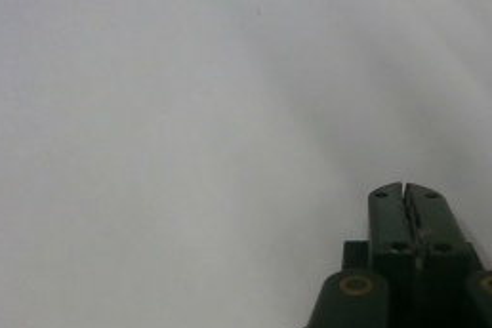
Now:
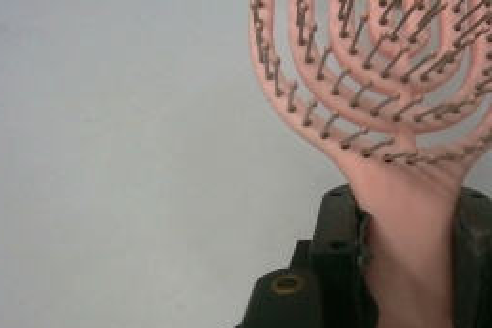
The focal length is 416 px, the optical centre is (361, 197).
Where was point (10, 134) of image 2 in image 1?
out of view
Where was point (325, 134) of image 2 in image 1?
moved
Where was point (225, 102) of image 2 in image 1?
[266, 157]
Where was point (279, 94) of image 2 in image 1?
moved
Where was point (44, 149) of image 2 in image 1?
out of view
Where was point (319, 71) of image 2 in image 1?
moved
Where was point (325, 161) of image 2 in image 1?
out of view
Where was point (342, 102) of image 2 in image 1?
moved
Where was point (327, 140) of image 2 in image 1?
moved
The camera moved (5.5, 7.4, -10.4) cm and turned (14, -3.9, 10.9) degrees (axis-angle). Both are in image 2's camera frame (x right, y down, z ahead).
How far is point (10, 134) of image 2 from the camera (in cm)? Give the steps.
In image 1: out of view, so can't triangulate
Depth ≈ 22.3 cm
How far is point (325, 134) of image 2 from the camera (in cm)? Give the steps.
In image 1: it moved, so can't triangulate
Depth ≈ 8.0 cm
